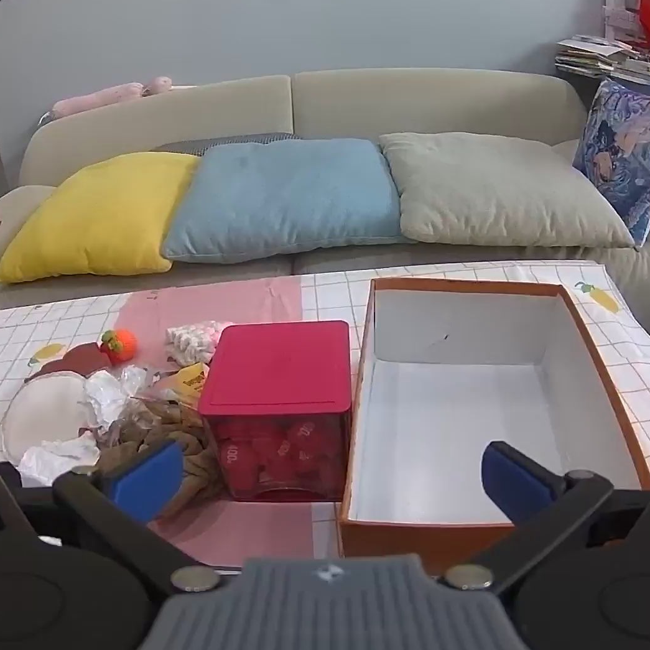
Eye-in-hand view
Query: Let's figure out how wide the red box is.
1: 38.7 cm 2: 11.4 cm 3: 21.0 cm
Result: 2
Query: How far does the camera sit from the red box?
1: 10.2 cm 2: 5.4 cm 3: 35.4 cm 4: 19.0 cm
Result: 3
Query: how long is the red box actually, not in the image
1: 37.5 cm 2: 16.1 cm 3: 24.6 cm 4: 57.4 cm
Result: 2
